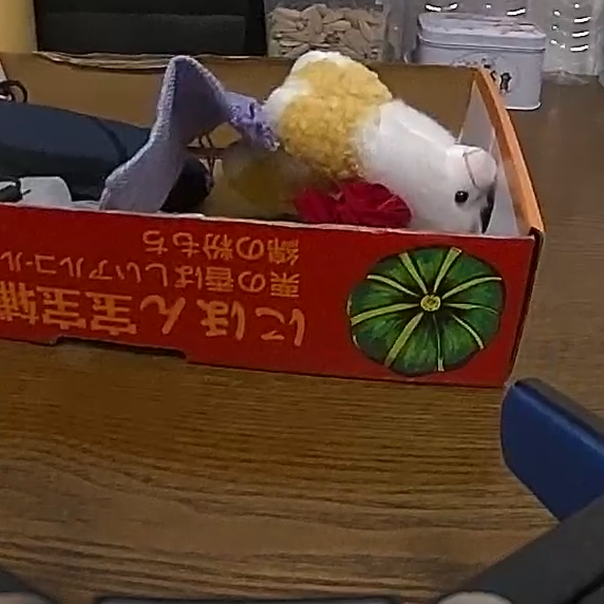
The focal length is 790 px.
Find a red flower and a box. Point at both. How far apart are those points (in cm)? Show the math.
Red flower: pixel (354, 201), depth ~ 34.4 cm
Box: pixel (220, 291), depth ~ 29.8 cm
Gap across the image ~ 6.7 cm
Depth gap = 34.4 - 29.8 = 4.6 cm
Total distance = sqrt(gap across the image**2 + depth gap**2) = sqrt(6.7**2 + 4.6**2) = 8.1 cm
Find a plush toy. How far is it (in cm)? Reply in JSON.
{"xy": [337, 119], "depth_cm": 35.2}
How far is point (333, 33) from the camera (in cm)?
61.7
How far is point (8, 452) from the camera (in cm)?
27.0
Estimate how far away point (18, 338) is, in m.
0.33
